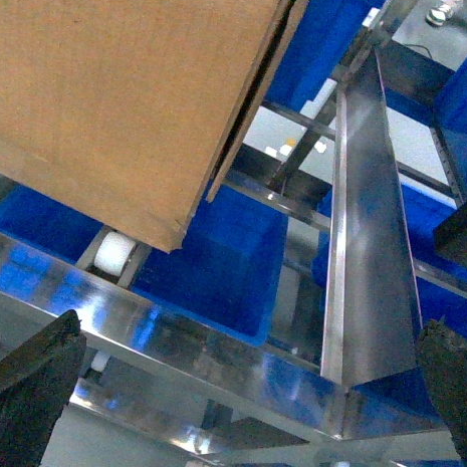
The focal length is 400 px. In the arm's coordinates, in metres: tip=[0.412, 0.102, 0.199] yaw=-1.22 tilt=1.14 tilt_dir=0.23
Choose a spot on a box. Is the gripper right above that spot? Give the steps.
Box: pixel (111, 97)
Where the gripper would land: (152, 425)
Gap right in the picture ≈ -0.054 m
Gap up in the picture ≈ 0.149 m
Picture right, in the arm's axes = (cos(yaw), sin(yaw)) = (cos(-1.22), sin(-1.22)) = (0.344, -0.939)
Picture up, in the arm's axes = (-sin(yaw), cos(yaw)) = (0.939, 0.344)
Move = gap right × picture right + gap up × picture up = -0.054 × (0.344, -0.939) + 0.149 × (0.939, 0.344) = (0.121, 0.102) m
New position = tip + move = (0.412, 0.102) + (0.121, 0.102) = (0.533, 0.204) m
Length of the move = √(0.121² + 0.102²) = 0.158 m
Lined up (within 0.02 m)? 0.158 ≥ 0.02, so no
